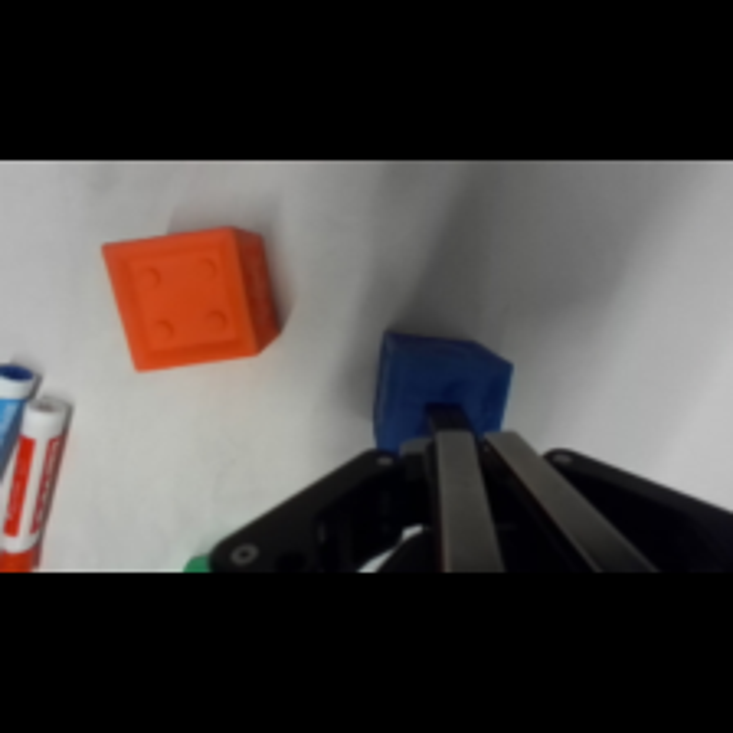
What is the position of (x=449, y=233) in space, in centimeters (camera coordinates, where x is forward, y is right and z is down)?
(20.9, 4.3, -7.3)

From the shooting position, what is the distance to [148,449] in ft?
0.756

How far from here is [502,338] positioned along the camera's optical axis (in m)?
0.222

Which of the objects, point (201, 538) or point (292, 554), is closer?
point (292, 554)

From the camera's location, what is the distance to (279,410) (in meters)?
0.227

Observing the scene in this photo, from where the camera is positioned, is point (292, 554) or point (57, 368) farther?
point (57, 368)

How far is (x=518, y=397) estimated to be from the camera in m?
0.230

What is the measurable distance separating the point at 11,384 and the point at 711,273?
0.380 metres

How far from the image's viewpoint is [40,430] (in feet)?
0.695

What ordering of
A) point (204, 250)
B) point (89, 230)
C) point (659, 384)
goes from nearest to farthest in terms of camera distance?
point (204, 250) < point (89, 230) < point (659, 384)

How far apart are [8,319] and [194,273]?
0.130 meters

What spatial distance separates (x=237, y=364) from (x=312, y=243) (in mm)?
78

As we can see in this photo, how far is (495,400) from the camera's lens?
17.7 cm

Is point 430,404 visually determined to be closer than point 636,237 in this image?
Yes

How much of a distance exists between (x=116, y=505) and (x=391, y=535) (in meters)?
0.204

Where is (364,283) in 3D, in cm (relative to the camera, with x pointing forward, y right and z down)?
(21.3, -0.2, -4.8)

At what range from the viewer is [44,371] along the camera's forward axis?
0.218 metres

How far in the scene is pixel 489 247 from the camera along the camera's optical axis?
8.31 inches

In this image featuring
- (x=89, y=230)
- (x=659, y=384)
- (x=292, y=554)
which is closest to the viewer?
(x=292, y=554)

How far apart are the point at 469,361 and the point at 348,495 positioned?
9.8 cm

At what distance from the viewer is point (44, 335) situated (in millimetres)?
214

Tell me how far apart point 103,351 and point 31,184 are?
3.47 inches

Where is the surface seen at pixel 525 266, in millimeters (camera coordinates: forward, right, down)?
(214, 85, -57)
